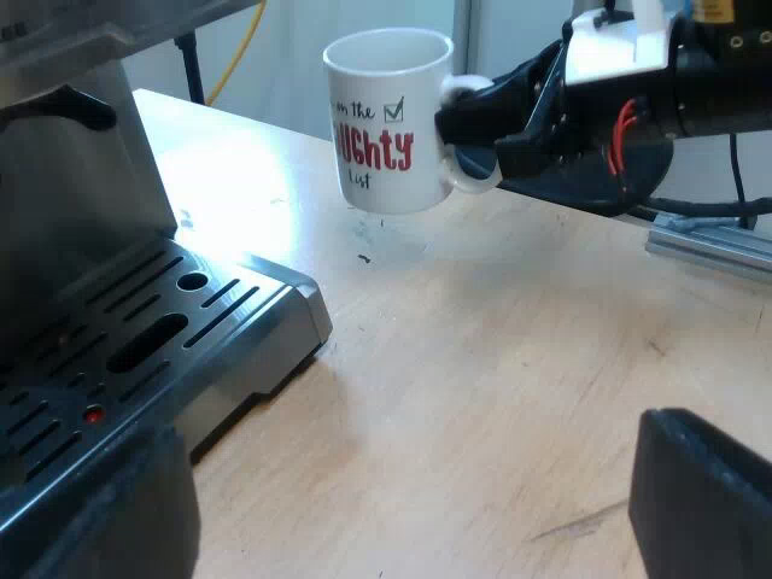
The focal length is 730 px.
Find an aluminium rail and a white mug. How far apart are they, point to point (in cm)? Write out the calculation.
Aluminium rail: at (713, 243), depth ≈ 56.8 cm
White mug: at (386, 121), depth ≈ 43.6 cm
Gap in the image plane ≈ 25.8 cm
Depth gap = 56.8 − 43.6 = 13.2 cm
Distance = √(gap in the image plane² + depth gap²) = √(25.8² + 13.2²) = 29.0 cm
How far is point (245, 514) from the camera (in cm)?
39.5
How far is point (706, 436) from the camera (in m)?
0.103
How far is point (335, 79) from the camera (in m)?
0.437
